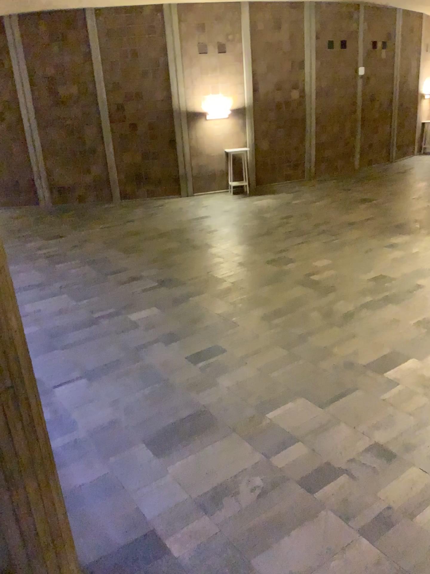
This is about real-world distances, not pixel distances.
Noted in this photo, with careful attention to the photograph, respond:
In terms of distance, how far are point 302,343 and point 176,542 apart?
8.24 ft

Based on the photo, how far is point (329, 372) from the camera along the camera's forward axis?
426cm

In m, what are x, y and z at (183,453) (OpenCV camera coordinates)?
(-0.22, 1.23, 3.41)

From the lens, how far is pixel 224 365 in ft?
14.7

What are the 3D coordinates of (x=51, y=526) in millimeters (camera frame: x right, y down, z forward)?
(-723, 1095, 2119)

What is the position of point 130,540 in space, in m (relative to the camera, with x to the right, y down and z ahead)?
(-0.48, 1.47, 2.71)

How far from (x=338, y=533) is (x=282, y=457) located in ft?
2.25

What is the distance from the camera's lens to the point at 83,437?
11.9ft

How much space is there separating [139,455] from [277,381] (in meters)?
1.39

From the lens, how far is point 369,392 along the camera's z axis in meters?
3.93

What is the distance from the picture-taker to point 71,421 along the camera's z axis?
3828mm

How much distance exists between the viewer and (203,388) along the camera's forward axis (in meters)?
4.18

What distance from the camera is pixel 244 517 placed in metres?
2.83

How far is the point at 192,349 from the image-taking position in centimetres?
475

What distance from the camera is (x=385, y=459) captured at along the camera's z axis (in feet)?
10.5

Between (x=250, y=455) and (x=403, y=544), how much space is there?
109 centimetres

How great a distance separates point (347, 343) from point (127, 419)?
2.26 m
